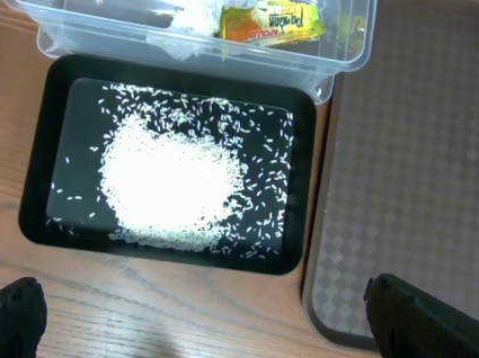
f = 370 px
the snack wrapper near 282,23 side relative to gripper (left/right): Right
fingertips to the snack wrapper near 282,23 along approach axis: 36.2 cm
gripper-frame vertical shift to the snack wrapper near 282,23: Up 3.7 cm
